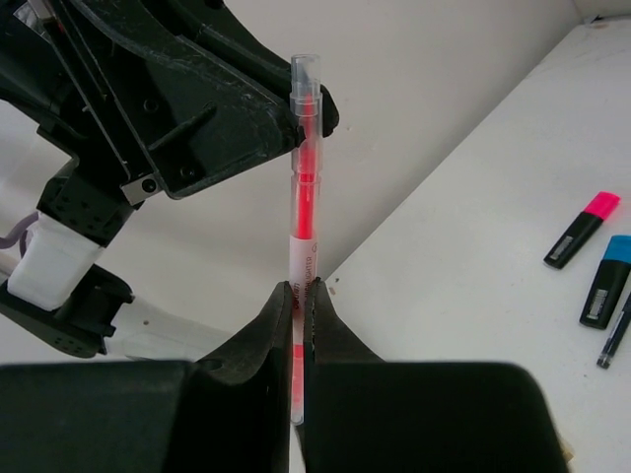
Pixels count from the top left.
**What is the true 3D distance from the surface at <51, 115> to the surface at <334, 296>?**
About 22.6 inches.

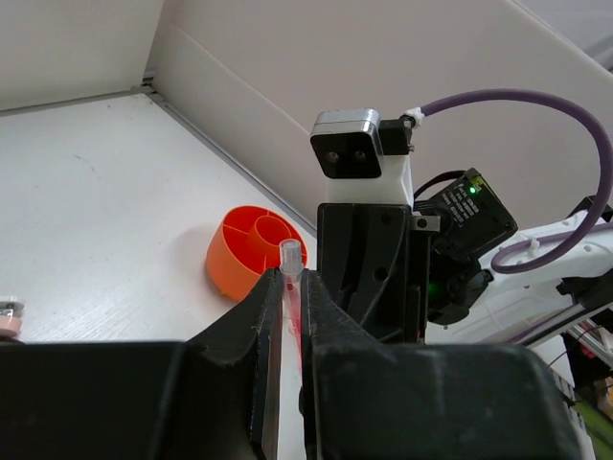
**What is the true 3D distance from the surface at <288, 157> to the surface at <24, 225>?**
About 20.3 inches.

